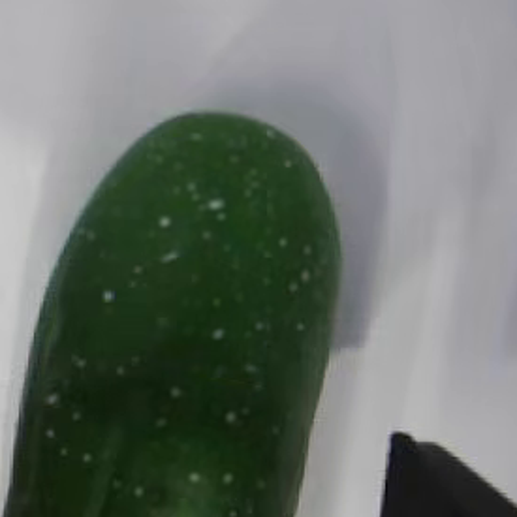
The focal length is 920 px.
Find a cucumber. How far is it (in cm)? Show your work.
Position in the image: (181, 339)
Edge pixels: (18, 438), (295, 493)
Span in the image = sqrt((295 - 18)^2 + (493 - 438)^2) = 282 px
True span ≈ 3.8 cm
Distance = focal length * true span / span in the image = 920 * 3.8 / 282 = 12.4 cm
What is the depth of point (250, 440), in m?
0.117
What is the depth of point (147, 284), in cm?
11.6
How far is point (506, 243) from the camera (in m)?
0.147
